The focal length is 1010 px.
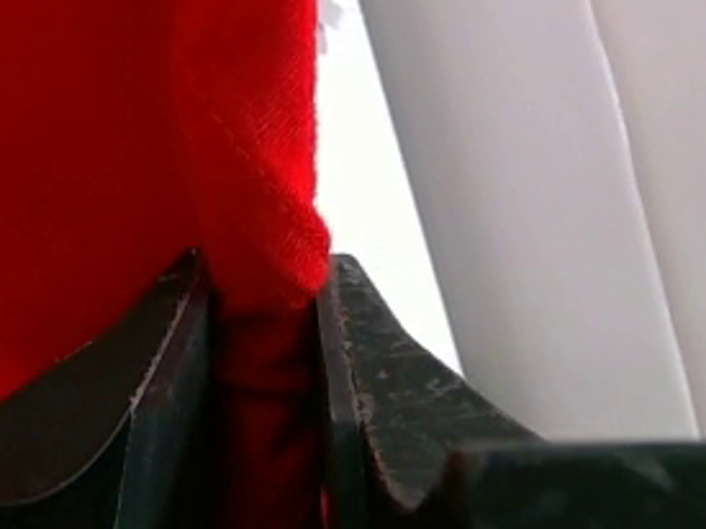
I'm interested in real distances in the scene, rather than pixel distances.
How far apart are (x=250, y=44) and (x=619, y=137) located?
0.635m

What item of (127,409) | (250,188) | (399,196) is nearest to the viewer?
(127,409)

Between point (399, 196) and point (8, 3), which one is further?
point (399, 196)

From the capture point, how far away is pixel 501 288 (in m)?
0.770

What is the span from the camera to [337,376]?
0.317ft

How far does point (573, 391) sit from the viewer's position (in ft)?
2.518

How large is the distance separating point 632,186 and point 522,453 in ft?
2.342

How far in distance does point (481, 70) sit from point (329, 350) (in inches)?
26.08

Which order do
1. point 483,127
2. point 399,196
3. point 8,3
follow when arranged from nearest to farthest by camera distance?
point 8,3, point 399,196, point 483,127

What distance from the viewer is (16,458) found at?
7.5 centimetres

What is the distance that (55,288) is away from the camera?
15.3cm

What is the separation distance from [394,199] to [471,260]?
11.4 centimetres

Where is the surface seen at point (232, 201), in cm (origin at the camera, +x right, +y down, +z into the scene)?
(-1.4, -0.7, 11.7)

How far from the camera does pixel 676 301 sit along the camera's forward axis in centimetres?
72.7

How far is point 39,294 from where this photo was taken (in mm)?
153

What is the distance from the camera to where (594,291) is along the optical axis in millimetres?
746

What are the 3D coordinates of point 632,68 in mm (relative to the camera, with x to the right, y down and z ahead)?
(196, -138, 703)

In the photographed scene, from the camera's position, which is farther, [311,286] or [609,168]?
[609,168]

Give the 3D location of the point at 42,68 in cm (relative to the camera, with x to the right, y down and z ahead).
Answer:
(-4.8, -3.0, 15.0)

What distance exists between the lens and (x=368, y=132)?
672 mm

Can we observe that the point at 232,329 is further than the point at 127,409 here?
Yes

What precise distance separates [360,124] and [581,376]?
25.9cm
